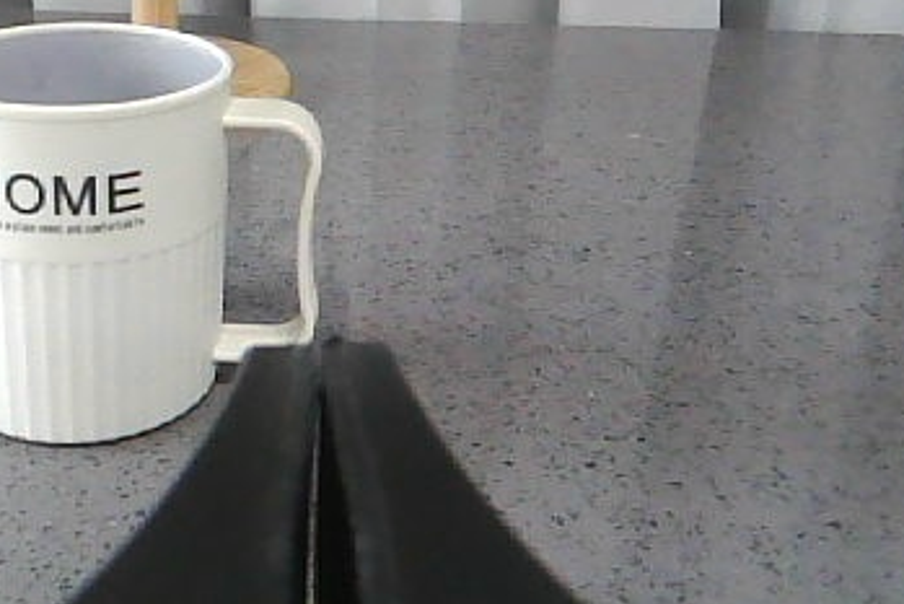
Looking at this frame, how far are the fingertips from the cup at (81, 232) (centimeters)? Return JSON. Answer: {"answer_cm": 19.3}
